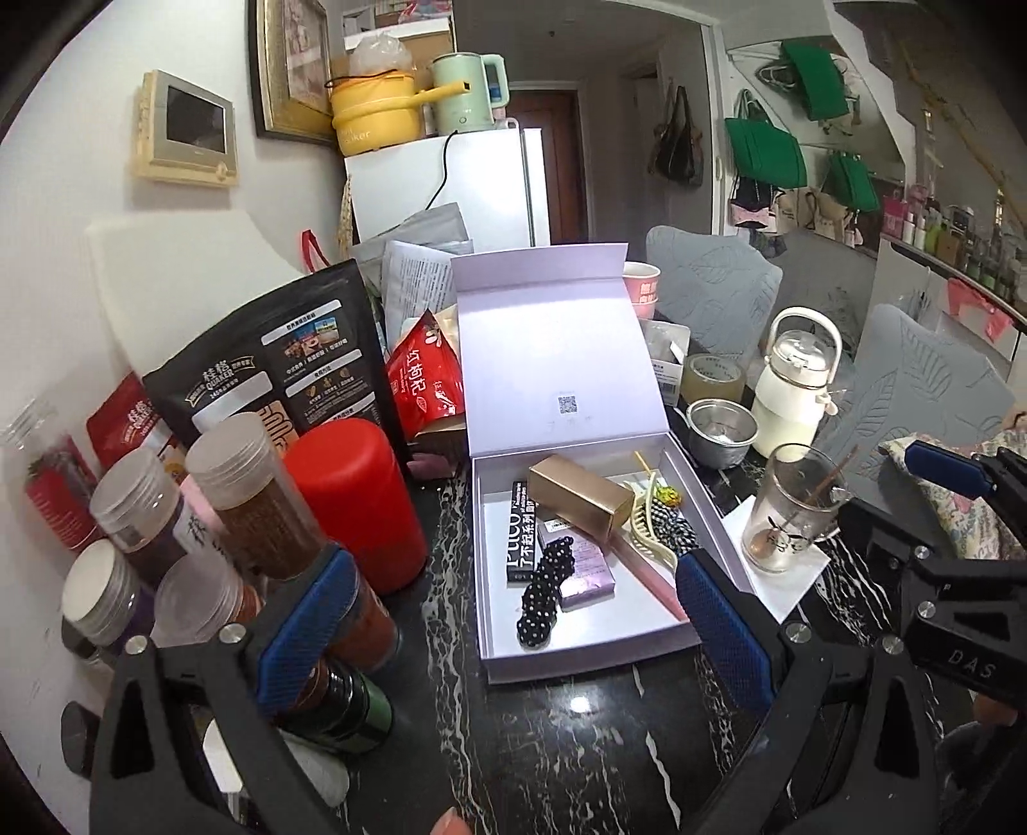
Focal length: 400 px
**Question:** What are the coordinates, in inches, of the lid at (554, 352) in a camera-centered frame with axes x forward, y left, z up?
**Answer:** [17.5, -1.9, 3.7]

